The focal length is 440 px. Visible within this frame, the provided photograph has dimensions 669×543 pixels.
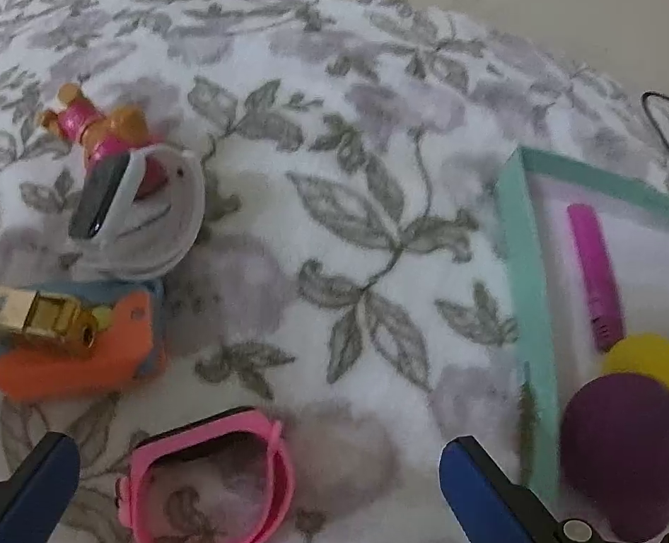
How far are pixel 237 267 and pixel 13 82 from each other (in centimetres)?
23.8

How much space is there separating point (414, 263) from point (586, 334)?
9.1 cm

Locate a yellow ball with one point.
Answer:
[648, 365]

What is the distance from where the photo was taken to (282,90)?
9.21 inches

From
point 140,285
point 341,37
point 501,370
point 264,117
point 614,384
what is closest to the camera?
point 614,384

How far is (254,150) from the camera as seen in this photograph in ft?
0.68

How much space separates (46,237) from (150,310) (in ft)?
0.26

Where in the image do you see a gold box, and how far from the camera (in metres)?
(1, 308), 0.113 metres

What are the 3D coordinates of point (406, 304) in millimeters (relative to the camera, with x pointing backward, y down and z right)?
(-177, 13, 30)

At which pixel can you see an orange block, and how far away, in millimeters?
(79, 365), 125 millimeters

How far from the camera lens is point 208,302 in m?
0.17

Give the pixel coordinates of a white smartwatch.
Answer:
[134,213]

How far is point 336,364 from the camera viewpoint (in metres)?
0.16

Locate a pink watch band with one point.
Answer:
(208, 493)

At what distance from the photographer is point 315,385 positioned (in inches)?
6.14

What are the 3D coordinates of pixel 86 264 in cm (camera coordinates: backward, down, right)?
(-16.7, -0.5, -10.7)

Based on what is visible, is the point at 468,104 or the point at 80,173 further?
the point at 468,104

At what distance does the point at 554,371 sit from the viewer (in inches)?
5.43

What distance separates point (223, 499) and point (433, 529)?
0.252 ft

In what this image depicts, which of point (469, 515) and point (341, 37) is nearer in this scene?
point (469, 515)

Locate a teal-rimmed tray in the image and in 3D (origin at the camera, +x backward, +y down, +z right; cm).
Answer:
(520,263), at (-18.0, -0.5, 8.2)

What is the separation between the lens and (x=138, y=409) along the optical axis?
142mm

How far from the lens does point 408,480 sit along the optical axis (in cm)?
14.3
